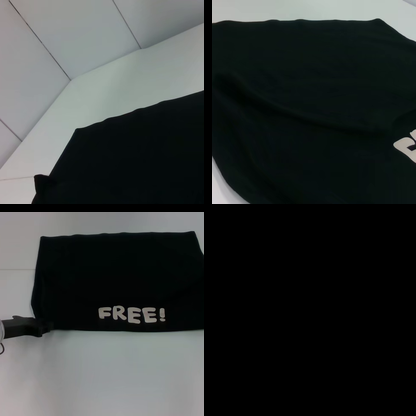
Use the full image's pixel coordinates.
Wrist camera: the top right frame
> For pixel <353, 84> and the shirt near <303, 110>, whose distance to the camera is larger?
pixel <353, 84>
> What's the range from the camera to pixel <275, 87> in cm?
33.0 cm
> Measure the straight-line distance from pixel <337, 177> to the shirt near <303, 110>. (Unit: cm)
9.4 cm
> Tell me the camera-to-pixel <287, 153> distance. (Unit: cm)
24.9 cm
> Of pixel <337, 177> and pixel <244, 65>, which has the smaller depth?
pixel <337, 177>
